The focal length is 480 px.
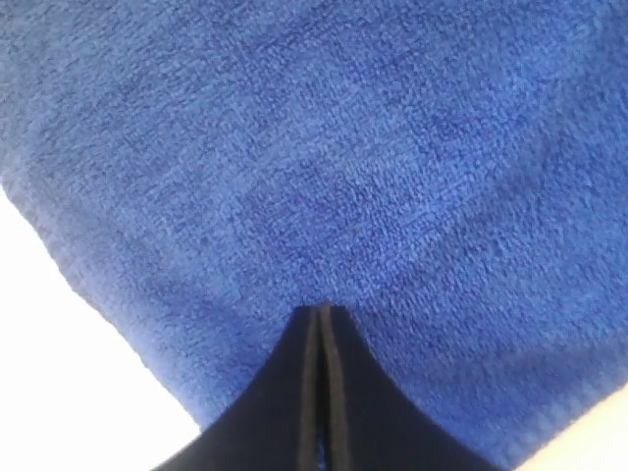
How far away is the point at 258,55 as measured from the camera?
4.34 inches

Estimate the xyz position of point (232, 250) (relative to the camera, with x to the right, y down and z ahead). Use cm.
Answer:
(-2.0, 0.9, 11.8)

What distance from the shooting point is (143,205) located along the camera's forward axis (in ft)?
0.382

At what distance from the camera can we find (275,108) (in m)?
0.112

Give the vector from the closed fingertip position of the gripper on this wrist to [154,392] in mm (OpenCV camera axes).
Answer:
(-43, 15, 7)

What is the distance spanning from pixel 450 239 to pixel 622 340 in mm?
48

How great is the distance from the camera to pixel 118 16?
109 mm

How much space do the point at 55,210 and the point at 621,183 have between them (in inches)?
5.24

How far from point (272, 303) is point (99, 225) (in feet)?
0.150

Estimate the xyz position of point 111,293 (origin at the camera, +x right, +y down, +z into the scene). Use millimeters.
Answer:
(-50, 20, 121)

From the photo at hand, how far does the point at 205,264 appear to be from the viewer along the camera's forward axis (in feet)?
0.389

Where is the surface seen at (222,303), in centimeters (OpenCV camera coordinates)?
(-2.2, 2.2, 11.9)

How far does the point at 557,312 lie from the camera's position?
0.117 meters

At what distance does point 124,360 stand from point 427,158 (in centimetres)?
9.2

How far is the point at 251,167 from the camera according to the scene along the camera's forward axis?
11.4 cm

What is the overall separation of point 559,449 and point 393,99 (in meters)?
0.098

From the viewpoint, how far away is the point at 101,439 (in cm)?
12.9

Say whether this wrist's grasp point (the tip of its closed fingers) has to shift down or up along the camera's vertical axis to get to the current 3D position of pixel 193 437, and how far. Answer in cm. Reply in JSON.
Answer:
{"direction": "down", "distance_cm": 2.7}

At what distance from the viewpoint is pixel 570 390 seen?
0.392 feet

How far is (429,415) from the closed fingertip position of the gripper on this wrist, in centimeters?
3.3

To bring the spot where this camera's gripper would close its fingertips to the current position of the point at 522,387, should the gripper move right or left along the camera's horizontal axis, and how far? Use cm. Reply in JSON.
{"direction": "right", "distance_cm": 5.0}

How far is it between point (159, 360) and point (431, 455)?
0.081m
